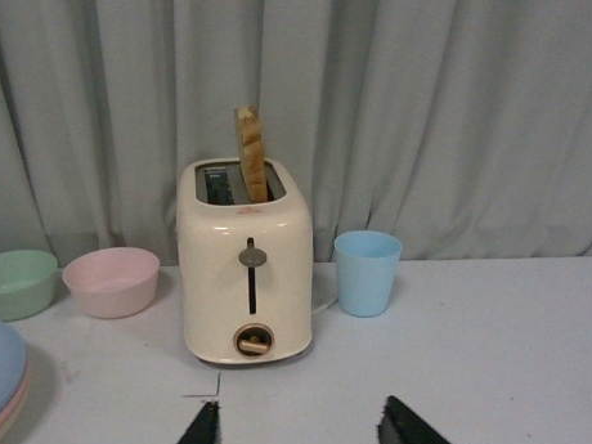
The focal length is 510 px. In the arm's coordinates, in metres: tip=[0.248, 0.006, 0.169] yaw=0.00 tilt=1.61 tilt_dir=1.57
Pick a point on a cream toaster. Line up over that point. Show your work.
Cream toaster: pixel (245, 252)
Spot straight below the gripper: below the picture
Offset right in the picture ~ -0.006 m
Offset up in the picture ~ 0.330 m
Picture right, in the arm's axes = (cos(yaw), sin(yaw)) = (cos(0.00), sin(0.00)) = (1.000, 0.000)
Picture up, in the arm's axes = (-sin(yaw), cos(yaw)) = (0.000, 1.000)
Move = offset right * picture right + offset up * picture up = -0.006 * (1.000, 0.000) + 0.330 * (0.000, 1.000) = (-0.006, 0.330) m
Target = tip + move = (0.248, 0.006) + (-0.006, 0.330) = (0.242, 0.336) m
Length of the move = sqrt((-0.006)**2 + 0.330**2) = 0.330 m
Lined up before moving (within 0.02 m)? 0.330 >= 0.02, so no
